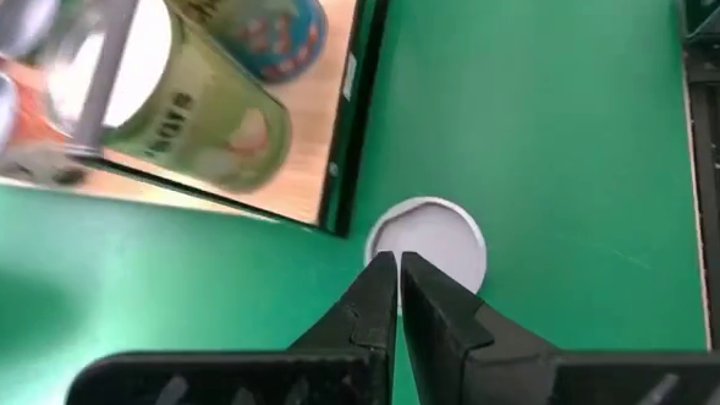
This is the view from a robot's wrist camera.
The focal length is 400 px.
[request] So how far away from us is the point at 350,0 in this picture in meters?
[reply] Approx. 0.240 m.
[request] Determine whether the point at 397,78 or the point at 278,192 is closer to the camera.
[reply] The point at 278,192.
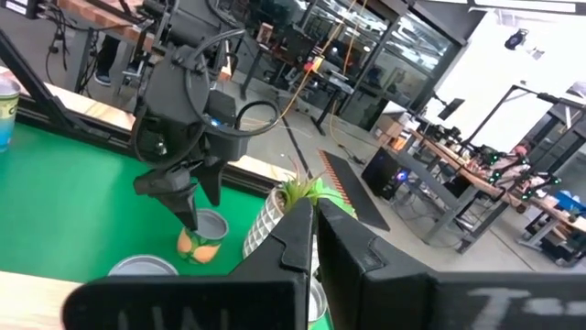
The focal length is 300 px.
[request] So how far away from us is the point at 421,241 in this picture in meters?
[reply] Approx. 3.020 m.
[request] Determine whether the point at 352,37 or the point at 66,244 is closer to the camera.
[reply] The point at 66,244.
